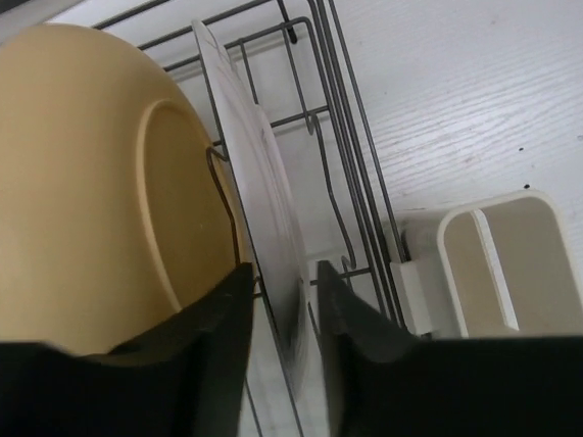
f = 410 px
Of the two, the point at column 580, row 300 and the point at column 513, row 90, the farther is the point at column 513, row 90.
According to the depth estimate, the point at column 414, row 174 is 27 cm from the camera.
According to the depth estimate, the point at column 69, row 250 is 11 cm from the camera.
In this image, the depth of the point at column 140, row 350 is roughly 7 cm.
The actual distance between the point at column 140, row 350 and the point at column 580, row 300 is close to 15 cm.
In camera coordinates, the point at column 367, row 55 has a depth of 27 cm.
